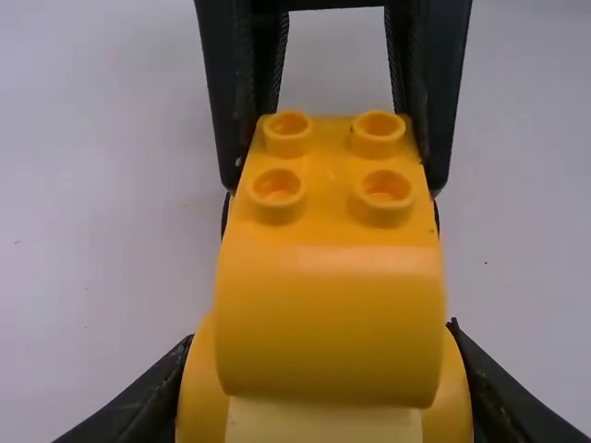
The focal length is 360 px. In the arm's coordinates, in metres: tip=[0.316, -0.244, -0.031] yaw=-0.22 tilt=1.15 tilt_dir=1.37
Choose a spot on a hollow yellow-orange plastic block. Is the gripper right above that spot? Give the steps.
Hollow yellow-orange plastic block: at (329, 311)
Where the gripper would land: (305, 355)
Offset right in the picture ≈ 0.006 m
Offset up in the picture ≈ -0.011 m, after correcting for the viewing angle (in raw pixels, the point is above the landing spot)
Picture right, in the arm's axes = (cos(yaw), sin(yaw)) = (cos(-0.22), sin(-0.22)) = (0.976, -0.218)
Picture up, in the arm's axes = (-sin(yaw), cos(yaw)) = (0.218, 0.976)
Move = offset right × picture right + offset up × picture up = 0.006 × (0.976, -0.218) + (-0.011) × (0.218, 0.976) = (0.003, -0.012) m
New position = tip + move = (0.316, -0.244) + (0.003, -0.012) = (0.319, -0.256) m
Length of the move = √(0.003² + (-0.012)²) = 0.012 m
Lined up (within 0.02 m)? 0.012 < 0.02, so yes
